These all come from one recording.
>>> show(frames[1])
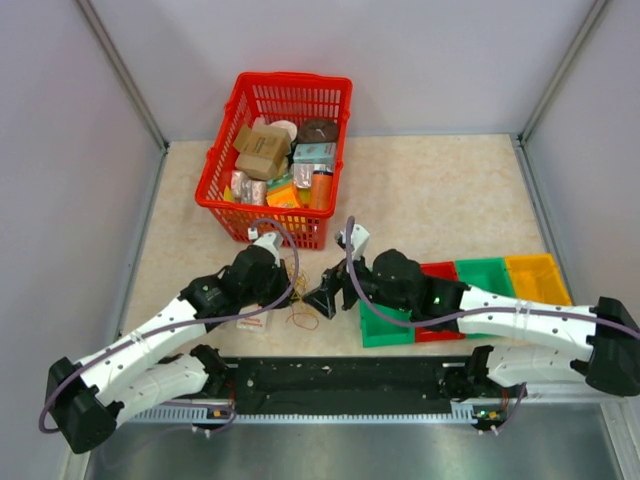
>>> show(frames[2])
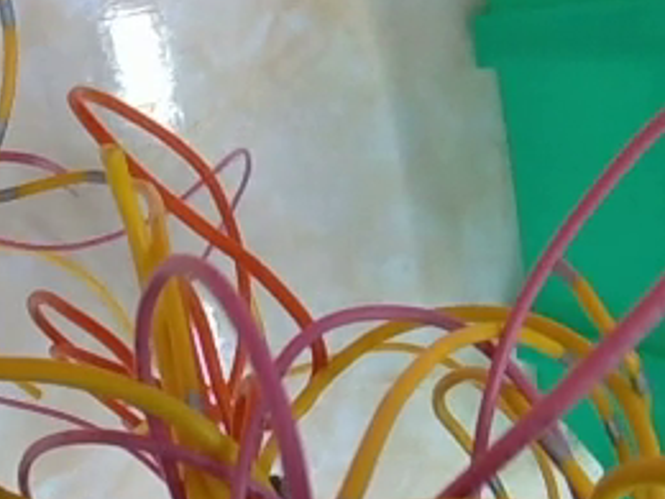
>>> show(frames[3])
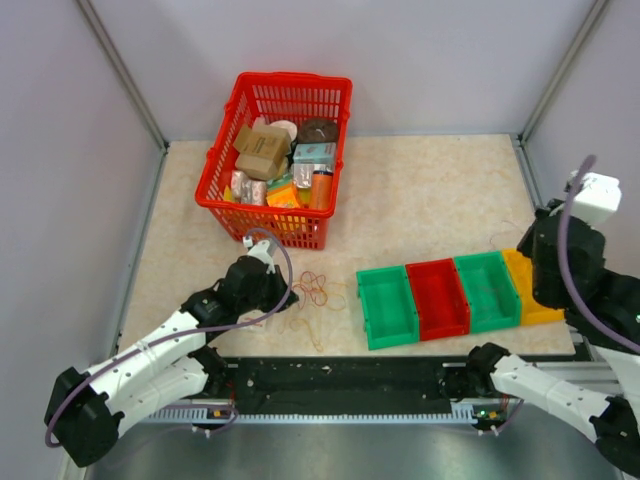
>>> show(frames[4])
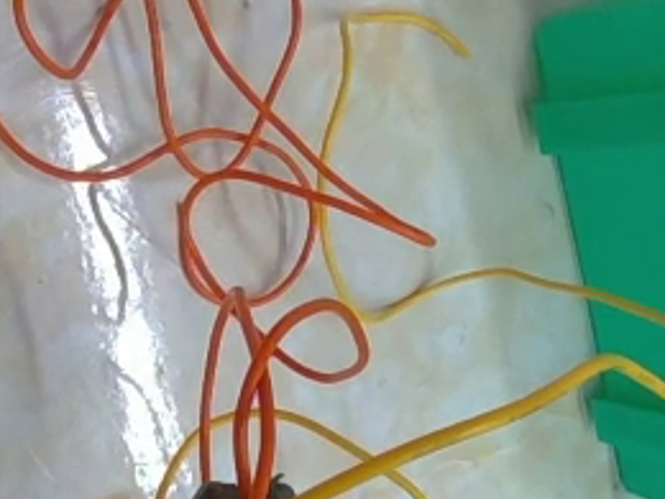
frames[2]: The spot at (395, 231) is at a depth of 11.4 inches.
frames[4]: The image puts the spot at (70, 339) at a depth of 8.3 inches.
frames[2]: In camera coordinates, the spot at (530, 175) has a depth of 11.9 inches.
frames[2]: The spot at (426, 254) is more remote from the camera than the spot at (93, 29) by 2.3 inches.
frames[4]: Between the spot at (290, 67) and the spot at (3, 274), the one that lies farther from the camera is the spot at (290, 67).
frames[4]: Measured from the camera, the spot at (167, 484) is 8.9 inches away.
